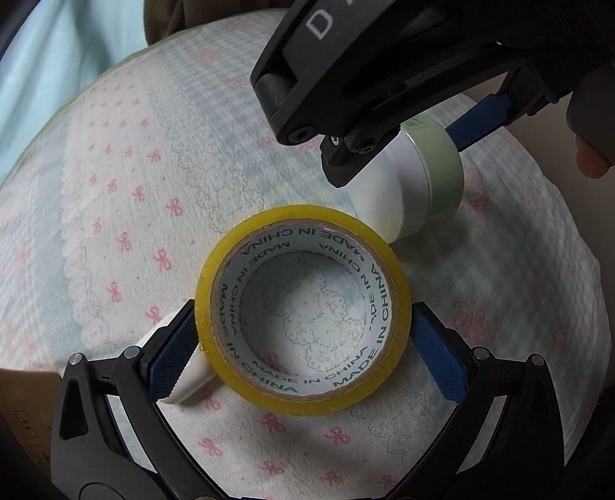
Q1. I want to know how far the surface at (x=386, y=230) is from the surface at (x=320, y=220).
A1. Around 38 millimetres.

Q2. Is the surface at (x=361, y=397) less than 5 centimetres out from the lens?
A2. No.

